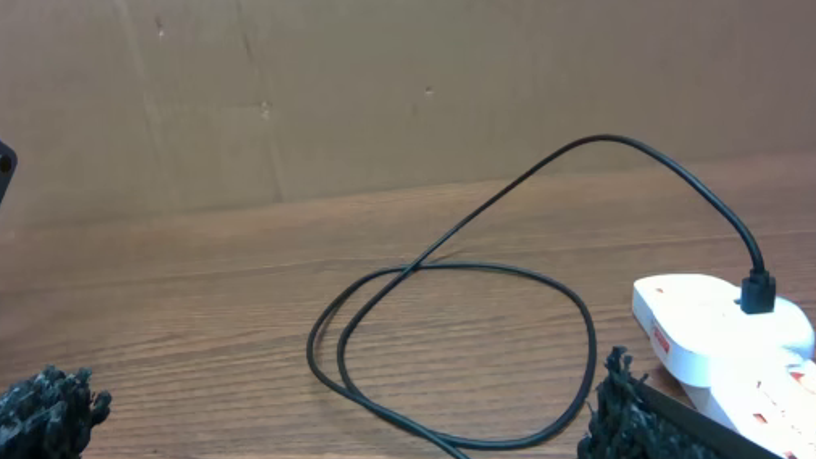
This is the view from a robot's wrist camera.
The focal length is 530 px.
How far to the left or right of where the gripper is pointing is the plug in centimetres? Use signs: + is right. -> +21.0
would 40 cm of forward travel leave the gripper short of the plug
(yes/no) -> No
